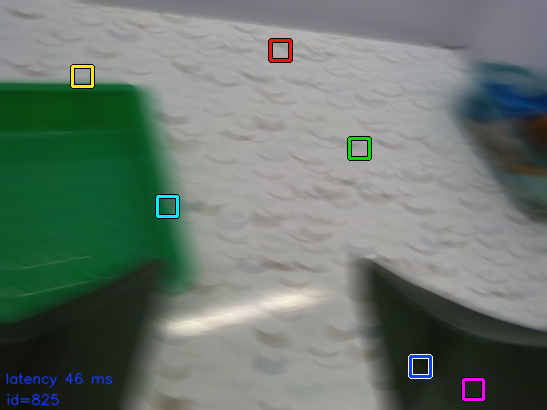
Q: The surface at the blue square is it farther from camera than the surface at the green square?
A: no
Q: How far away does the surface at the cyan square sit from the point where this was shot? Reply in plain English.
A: The depth is 31.4 cm.
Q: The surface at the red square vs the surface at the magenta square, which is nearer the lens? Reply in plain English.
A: the surface at the magenta square
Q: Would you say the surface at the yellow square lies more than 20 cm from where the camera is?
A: yes
